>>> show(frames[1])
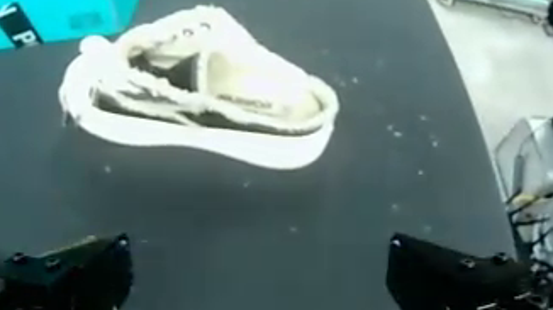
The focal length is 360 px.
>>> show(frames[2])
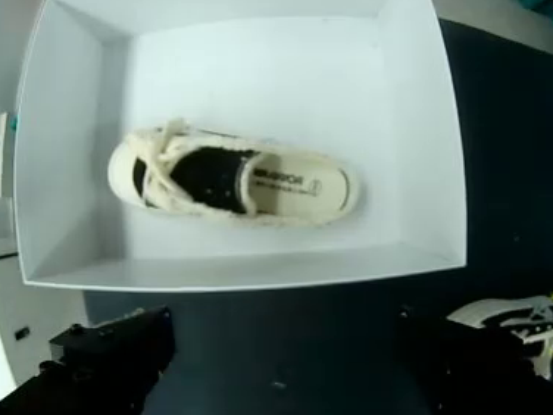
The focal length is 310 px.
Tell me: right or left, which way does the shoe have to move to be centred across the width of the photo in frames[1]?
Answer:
Right
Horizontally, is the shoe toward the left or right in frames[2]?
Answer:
Left
